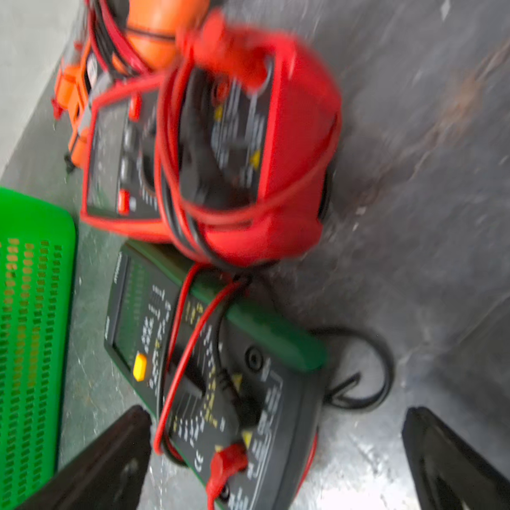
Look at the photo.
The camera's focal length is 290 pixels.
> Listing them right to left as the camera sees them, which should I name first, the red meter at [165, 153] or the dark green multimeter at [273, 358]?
the dark green multimeter
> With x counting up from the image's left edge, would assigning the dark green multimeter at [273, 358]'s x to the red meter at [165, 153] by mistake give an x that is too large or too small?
too large
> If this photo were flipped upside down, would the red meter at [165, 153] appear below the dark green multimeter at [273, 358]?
yes
